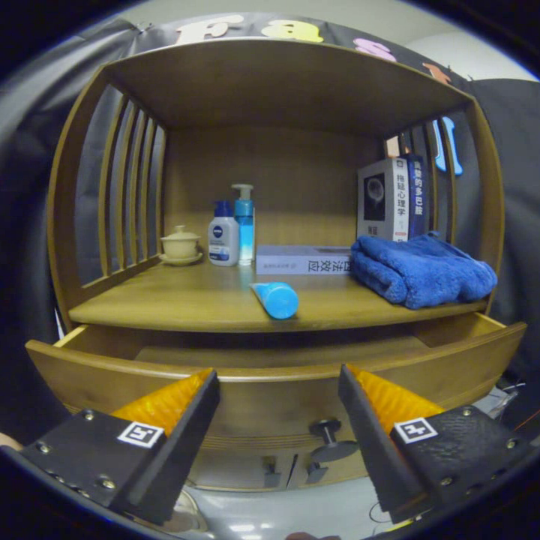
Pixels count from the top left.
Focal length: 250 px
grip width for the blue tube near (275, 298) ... 3.5 centimeters.
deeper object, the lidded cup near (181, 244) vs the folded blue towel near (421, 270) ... The lidded cup.
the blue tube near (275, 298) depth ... 21.0 centimeters.
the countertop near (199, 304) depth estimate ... 25.4 centimeters.
